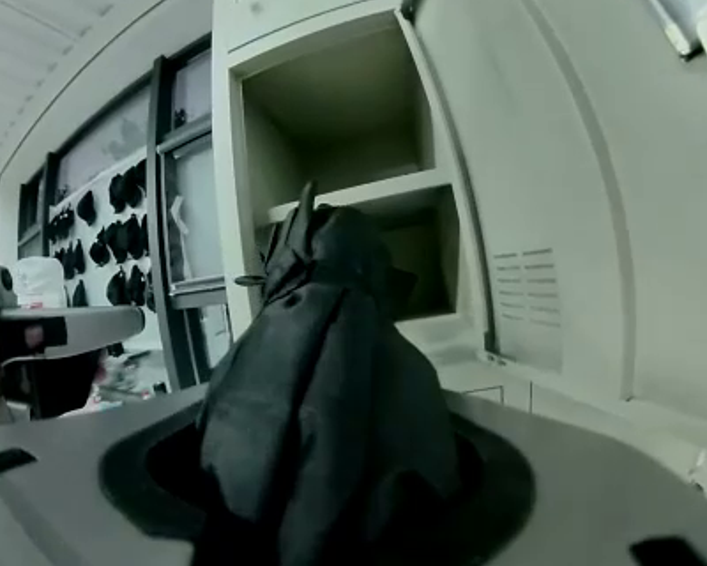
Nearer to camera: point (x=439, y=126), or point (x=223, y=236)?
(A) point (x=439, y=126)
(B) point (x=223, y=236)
(A)
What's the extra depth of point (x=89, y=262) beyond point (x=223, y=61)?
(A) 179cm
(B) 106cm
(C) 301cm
(B)
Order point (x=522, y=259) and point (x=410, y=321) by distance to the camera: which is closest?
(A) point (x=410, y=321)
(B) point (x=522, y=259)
(B)
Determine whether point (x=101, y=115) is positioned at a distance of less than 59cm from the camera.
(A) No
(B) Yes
(A)
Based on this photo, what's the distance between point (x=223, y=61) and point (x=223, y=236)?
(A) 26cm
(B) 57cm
(A)
